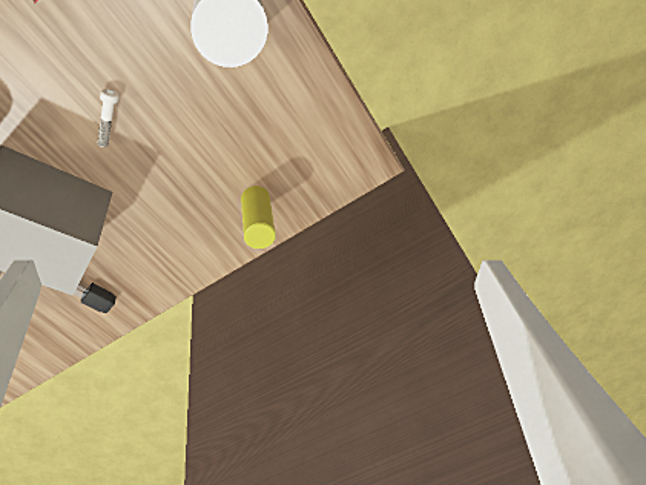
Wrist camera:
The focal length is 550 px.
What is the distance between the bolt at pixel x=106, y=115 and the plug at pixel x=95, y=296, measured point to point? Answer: 0.167 meters
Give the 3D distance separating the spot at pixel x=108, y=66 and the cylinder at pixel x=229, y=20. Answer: 0.100 meters
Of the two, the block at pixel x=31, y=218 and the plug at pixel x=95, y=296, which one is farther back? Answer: The plug
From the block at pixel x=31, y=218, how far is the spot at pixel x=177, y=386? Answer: 1.365 meters
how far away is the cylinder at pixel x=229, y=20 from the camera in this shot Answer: 0.320 meters
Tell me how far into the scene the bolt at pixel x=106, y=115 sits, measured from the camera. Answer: 0.371 meters
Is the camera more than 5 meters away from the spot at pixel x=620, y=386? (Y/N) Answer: N
